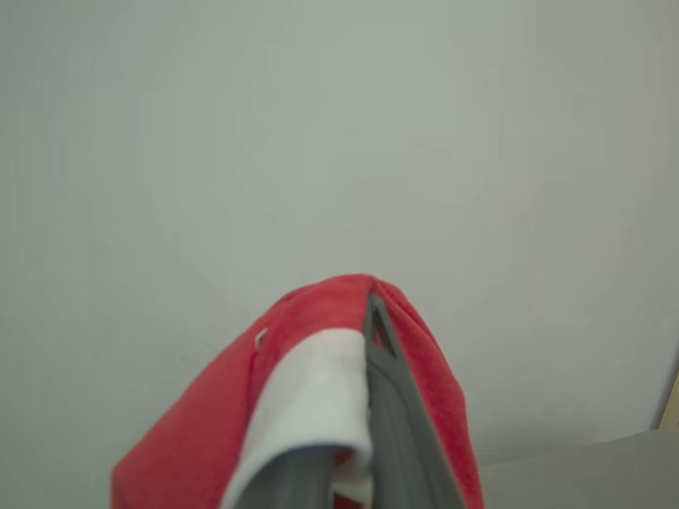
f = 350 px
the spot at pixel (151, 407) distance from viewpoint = 54.5 cm
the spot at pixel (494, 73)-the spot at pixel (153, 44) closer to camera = the spot at pixel (153, 44)
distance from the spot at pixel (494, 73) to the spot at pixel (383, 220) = 32.1 cm
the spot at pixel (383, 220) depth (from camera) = 59.1 cm
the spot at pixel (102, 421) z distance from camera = 53.0 cm
